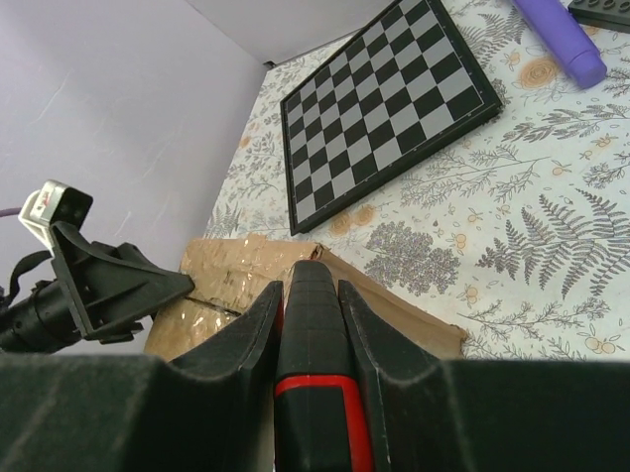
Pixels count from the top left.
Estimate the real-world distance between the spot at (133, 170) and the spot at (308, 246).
Approximately 62.9 cm
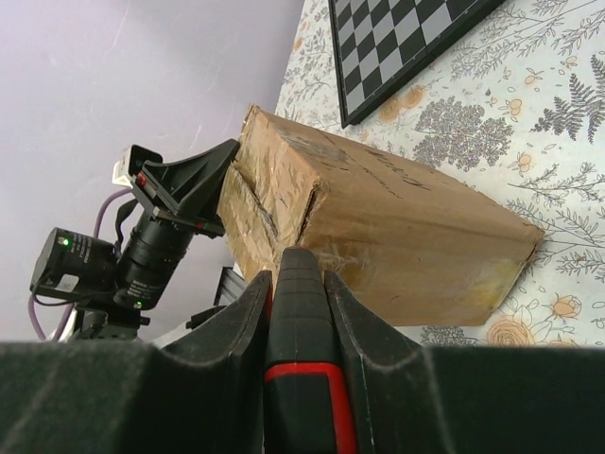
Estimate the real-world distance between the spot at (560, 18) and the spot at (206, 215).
Approximately 37.5 cm
